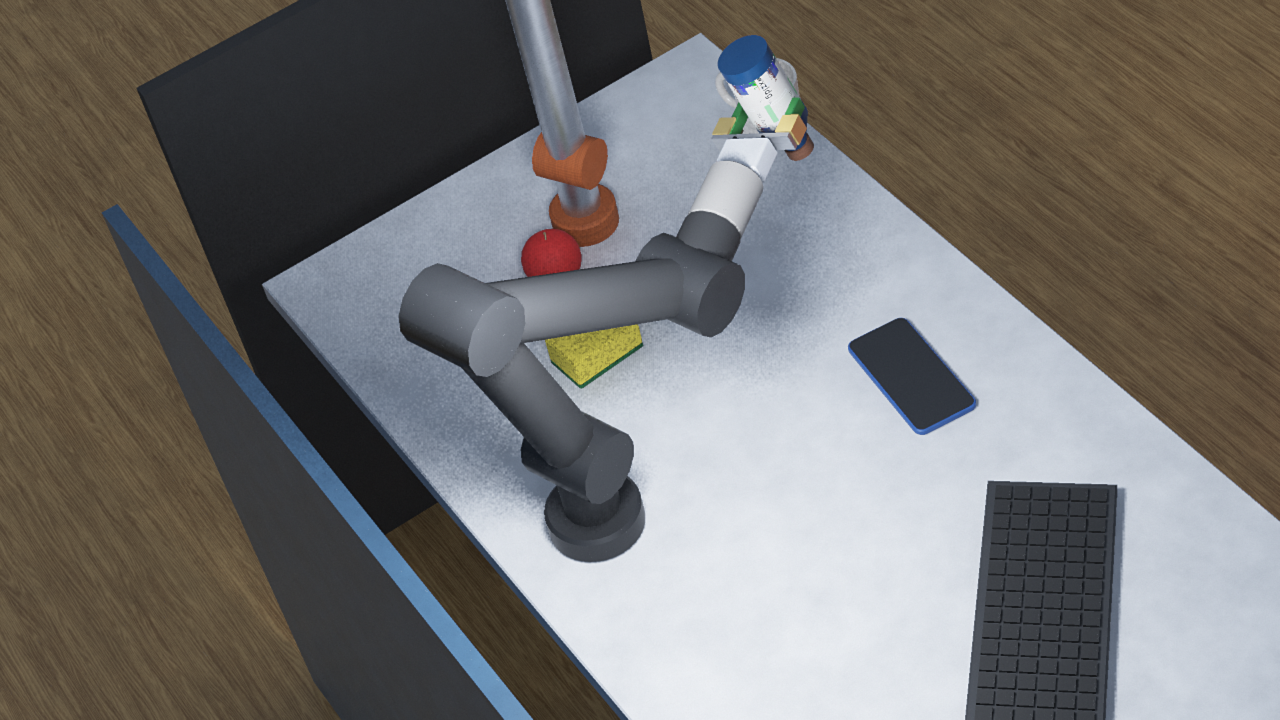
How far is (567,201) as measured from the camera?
2.82 metres

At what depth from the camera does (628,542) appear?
99.81 inches

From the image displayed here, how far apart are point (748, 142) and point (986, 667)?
574 millimetres

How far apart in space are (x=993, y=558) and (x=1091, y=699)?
19.1 centimetres

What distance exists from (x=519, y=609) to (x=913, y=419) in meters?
0.98

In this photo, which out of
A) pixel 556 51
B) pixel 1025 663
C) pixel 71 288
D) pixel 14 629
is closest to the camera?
pixel 1025 663

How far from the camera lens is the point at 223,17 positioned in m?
4.39

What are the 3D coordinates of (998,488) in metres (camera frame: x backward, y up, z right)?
(-2.501, -0.130, 0.363)

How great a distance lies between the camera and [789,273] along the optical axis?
9.087ft

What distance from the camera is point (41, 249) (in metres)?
4.06

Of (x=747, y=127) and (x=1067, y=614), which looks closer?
(x=1067, y=614)

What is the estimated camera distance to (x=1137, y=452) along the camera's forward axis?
8.282 ft

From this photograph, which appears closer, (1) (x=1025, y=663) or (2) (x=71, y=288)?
(1) (x=1025, y=663)

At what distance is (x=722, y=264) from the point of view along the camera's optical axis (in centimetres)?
237.7

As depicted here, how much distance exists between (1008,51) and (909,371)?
4.916ft

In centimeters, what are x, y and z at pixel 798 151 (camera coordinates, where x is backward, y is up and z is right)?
(-256.0, 21.6, 16.4)

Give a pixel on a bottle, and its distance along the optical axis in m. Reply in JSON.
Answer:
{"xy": [761, 87], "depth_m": 2.482}

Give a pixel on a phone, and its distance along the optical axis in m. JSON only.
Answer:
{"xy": [911, 376], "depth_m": 2.629}

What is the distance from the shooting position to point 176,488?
12.020ft
